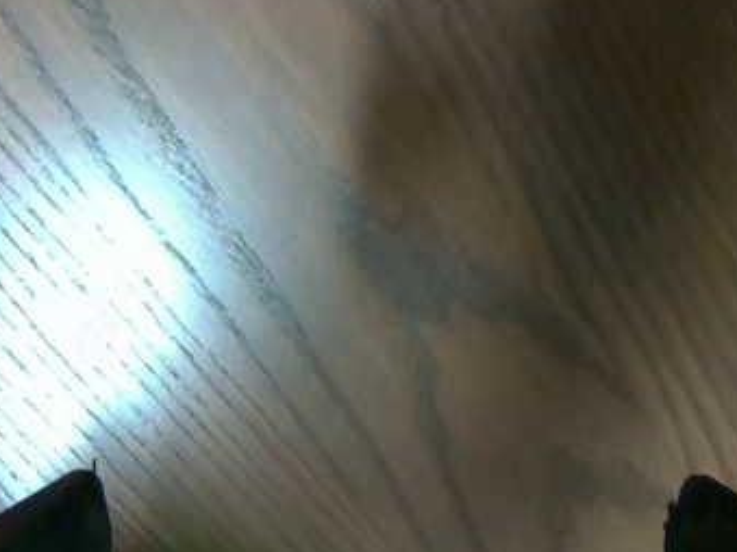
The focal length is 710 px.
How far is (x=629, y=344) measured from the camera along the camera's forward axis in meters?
0.225

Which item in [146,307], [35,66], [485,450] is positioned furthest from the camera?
[485,450]

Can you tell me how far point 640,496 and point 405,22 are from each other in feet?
0.575

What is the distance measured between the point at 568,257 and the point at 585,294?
0.014 m

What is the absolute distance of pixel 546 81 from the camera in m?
0.201

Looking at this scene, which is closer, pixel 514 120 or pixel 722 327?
pixel 514 120

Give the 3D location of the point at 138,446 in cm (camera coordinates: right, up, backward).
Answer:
(-7.2, -5.3, -22.4)

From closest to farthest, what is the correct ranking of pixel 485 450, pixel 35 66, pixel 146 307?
pixel 35 66 → pixel 146 307 → pixel 485 450

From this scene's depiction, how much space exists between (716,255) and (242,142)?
150 mm

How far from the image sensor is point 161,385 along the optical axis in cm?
21.9

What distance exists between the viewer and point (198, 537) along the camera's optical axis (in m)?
0.234

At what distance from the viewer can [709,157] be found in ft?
0.689

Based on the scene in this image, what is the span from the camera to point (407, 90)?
19.9cm

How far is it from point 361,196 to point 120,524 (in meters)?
0.132

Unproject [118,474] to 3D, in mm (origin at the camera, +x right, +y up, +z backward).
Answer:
(-79, -63, -226)

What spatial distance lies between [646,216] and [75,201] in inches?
6.65

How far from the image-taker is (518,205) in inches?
8.28

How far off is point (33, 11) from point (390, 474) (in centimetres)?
17.2

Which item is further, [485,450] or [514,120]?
[485,450]

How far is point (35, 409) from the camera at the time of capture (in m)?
0.218

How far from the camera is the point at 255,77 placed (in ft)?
0.641

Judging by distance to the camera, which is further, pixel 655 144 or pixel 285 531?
pixel 285 531

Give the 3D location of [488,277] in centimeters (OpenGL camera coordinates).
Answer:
(3.7, 0.0, -21.6)
